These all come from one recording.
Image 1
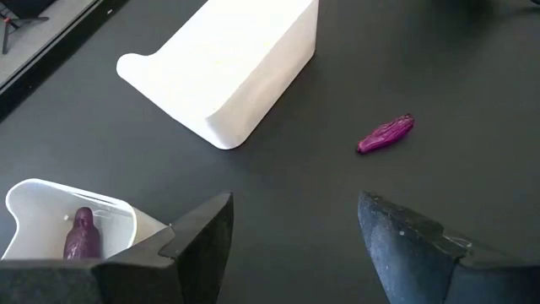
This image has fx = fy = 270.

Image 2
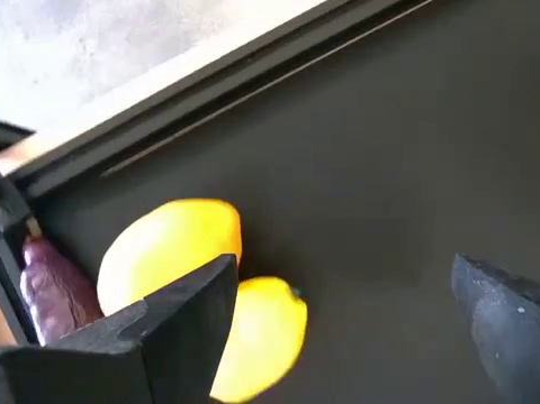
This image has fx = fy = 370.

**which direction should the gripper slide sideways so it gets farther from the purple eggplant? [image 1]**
left

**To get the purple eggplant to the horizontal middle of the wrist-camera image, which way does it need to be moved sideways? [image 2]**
right

